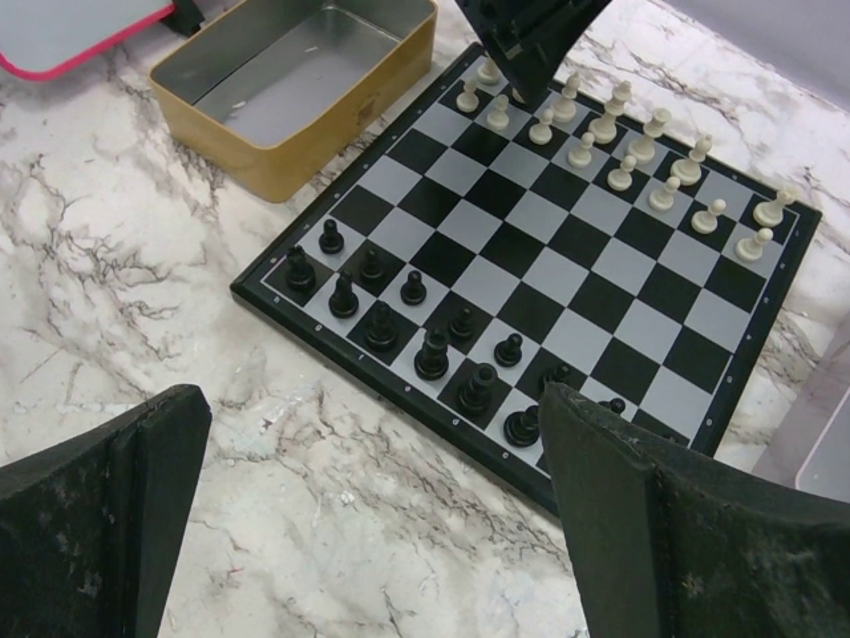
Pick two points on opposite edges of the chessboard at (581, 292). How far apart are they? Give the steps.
Physical span ≈ 28.0 cm
Endpoints: (369, 149), (738, 398)
Apparent span = √((738 - 369)² + (398 - 149)²) = 445 px
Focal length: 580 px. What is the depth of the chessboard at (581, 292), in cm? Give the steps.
Depth = focal length × physical span / apparent span = 580 × 28.0 / 445 = 36.5 cm
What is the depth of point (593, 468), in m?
0.11
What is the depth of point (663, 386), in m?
0.33
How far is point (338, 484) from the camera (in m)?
0.31
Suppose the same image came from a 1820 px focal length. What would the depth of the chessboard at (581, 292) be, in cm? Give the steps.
Depth = focal length × physical span / apparent span = 1820 × 28.0 / 445 = 114.5 cm
